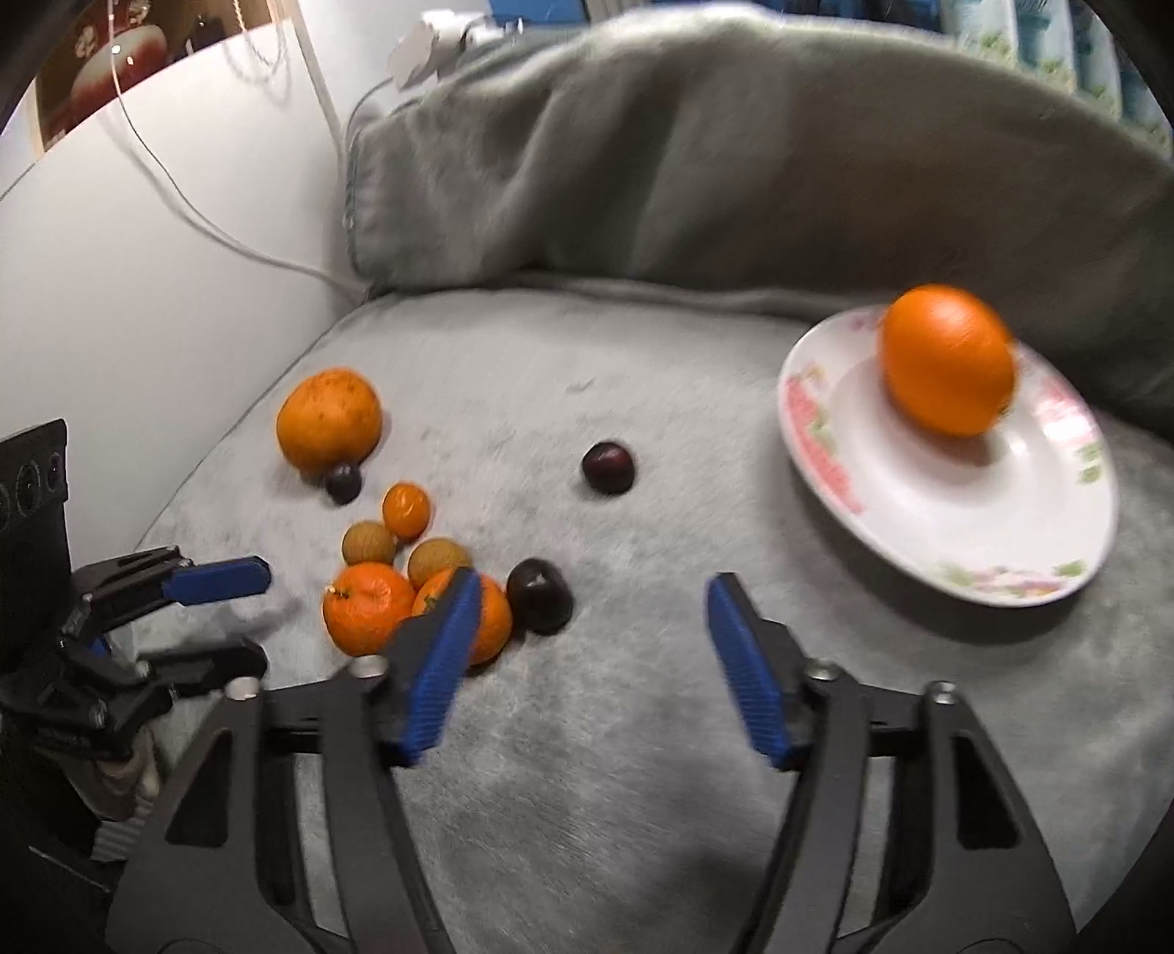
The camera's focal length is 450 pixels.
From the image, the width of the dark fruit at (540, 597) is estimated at 0.022 m.
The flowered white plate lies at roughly 0.143 m from the camera.
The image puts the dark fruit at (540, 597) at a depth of 0.150 m.
